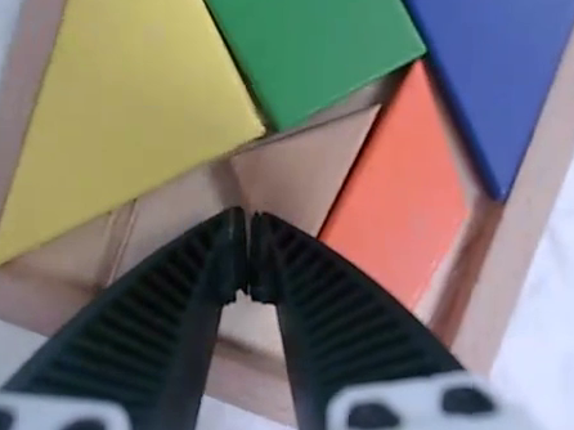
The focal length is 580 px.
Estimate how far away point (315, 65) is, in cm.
12.1
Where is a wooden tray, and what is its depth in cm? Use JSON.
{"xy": [470, 310], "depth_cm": 12.4}
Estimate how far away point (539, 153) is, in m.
0.12
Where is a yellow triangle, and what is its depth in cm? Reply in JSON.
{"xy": [142, 101], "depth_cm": 12.4}
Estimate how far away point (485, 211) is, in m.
0.13
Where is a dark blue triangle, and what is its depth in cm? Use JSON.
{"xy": [493, 14], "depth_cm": 12.0}
